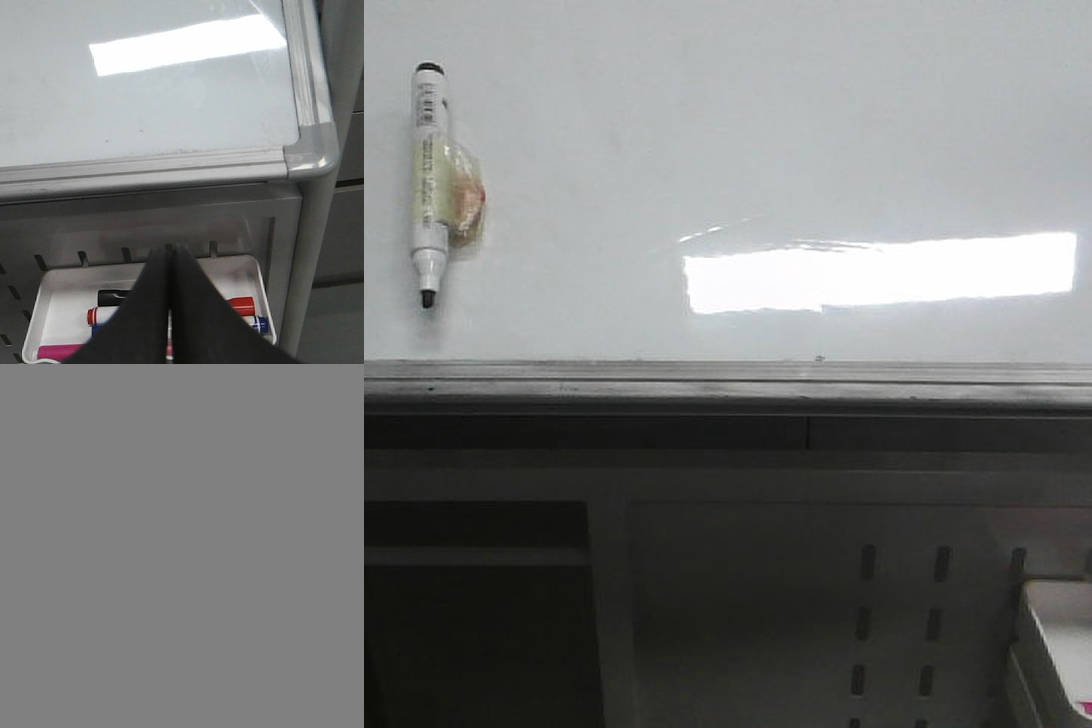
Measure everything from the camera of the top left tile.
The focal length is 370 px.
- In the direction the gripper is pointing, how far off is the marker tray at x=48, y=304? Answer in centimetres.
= 18.6
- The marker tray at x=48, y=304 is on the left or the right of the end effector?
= left
